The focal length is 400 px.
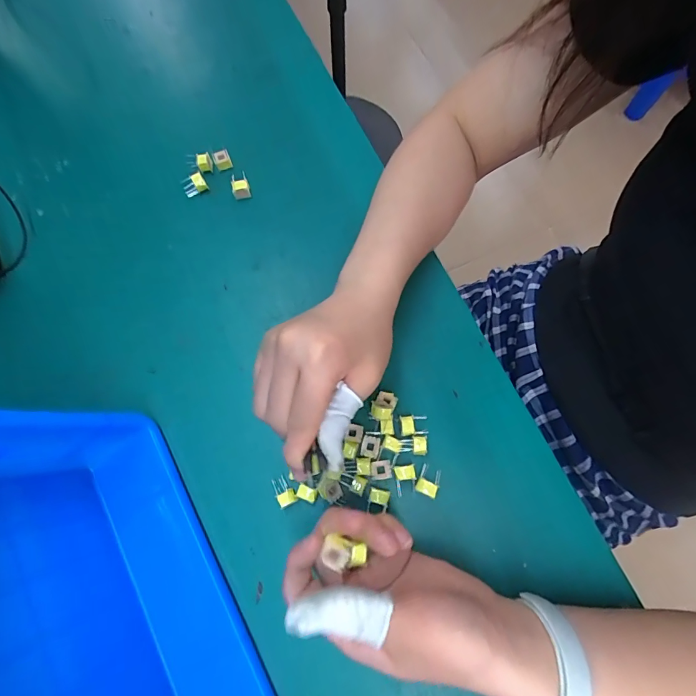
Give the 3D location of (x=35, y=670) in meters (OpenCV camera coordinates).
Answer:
(-0.169, 0.175, 0.217)

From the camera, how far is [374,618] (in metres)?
0.201

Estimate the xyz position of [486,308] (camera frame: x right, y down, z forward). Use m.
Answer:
(0.174, -0.050, 0.503)

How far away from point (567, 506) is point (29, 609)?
369mm

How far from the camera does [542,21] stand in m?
0.267

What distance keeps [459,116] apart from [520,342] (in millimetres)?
234

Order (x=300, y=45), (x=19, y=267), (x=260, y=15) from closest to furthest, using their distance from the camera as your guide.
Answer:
(x=19, y=267), (x=260, y=15), (x=300, y=45)

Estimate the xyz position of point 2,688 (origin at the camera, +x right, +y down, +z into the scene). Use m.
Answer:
(-0.174, 0.171, 0.200)

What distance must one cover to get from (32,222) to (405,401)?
0.417 metres

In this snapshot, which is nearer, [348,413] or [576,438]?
[348,413]

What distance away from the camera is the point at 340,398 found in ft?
0.818

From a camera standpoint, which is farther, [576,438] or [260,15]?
[260,15]

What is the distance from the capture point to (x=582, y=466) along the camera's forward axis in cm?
40.2

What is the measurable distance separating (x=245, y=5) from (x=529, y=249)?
3.682 feet

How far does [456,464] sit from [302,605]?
176 mm

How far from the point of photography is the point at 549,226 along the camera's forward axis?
4.495 feet

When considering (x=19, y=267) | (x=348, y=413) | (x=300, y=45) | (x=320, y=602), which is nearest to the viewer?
(x=320, y=602)

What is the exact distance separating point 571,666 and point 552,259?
41.1 cm

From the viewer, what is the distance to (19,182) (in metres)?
0.411

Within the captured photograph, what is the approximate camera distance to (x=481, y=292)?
1.714 ft

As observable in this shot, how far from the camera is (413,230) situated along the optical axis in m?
0.313

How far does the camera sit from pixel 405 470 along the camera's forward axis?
312 millimetres

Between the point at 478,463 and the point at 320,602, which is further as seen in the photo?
the point at 478,463
